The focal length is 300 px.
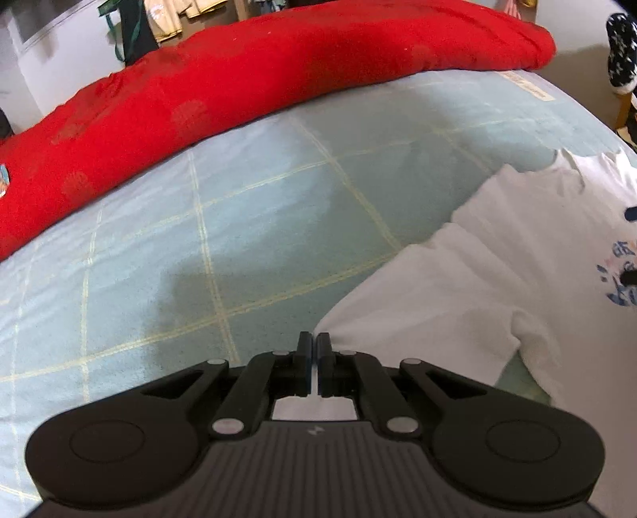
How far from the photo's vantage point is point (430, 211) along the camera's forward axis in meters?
0.259

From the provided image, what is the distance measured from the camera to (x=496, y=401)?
6.2 cm

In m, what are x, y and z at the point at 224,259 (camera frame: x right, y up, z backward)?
(-0.081, 0.007, -0.256)

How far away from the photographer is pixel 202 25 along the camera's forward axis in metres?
0.974

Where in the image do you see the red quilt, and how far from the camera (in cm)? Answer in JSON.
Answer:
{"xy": [239, 100], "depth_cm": 34.9}

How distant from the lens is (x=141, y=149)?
1.076 ft

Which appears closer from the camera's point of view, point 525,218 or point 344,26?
point 525,218

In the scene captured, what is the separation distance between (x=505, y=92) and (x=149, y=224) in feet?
2.068

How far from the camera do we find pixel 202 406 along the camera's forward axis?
0.069 meters

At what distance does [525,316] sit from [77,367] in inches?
15.49

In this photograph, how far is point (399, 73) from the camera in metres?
0.411

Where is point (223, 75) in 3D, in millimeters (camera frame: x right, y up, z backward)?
(-127, 267, -333)

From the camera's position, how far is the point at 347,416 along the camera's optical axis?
0.550 feet

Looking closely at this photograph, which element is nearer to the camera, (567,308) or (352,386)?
(352,386)

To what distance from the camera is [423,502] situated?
0.116 feet

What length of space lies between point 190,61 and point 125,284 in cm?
35.2

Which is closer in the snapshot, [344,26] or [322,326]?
[322,326]

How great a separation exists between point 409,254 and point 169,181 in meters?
0.303
